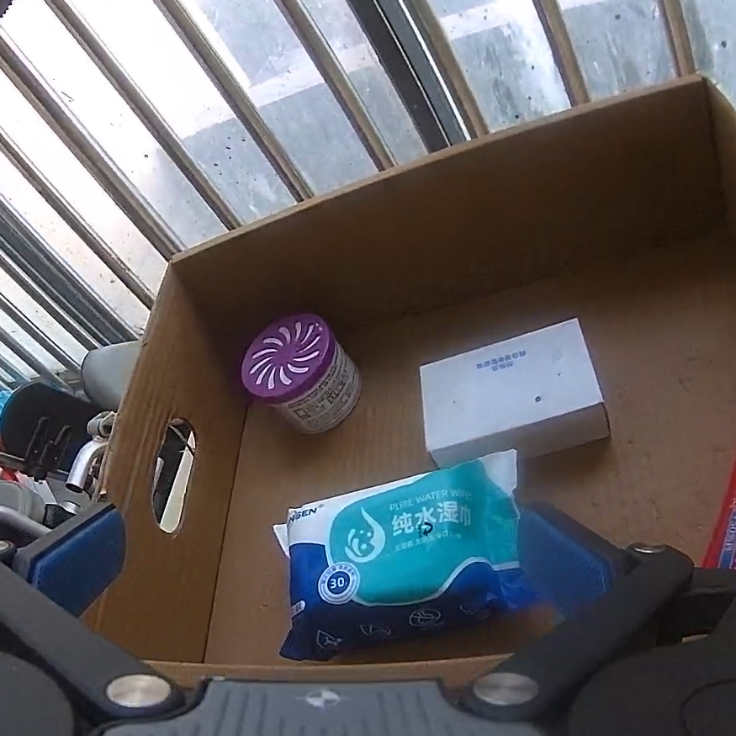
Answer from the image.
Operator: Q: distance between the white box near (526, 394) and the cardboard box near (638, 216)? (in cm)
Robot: 13.8
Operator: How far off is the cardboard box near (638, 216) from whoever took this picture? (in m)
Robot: 0.332
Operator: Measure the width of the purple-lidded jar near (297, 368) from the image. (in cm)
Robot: 7.8
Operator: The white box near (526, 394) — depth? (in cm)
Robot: 30.1
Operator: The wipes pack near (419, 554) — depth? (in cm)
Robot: 25.3
